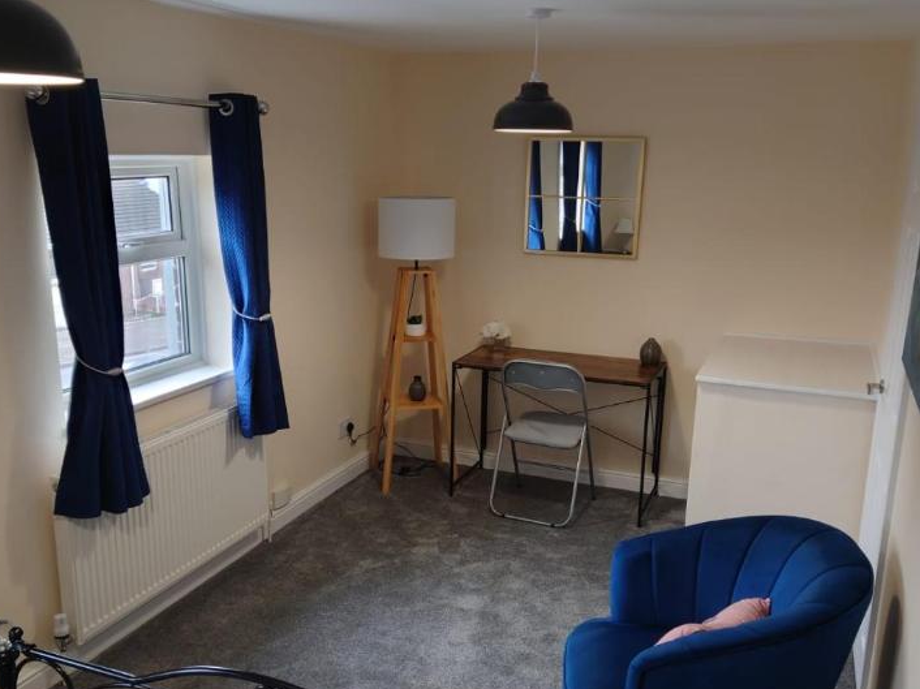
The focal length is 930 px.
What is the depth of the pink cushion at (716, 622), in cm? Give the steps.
Opposite edges: (659, 638), (771, 605)
Real span ≈ 30.9 cm
Apparent span = √((771 - 659)² + (638 - 605)²) = 117 px
Distance = focal length × real span / apparent span = 930 × 30.9 / 117 = 245.6 cm
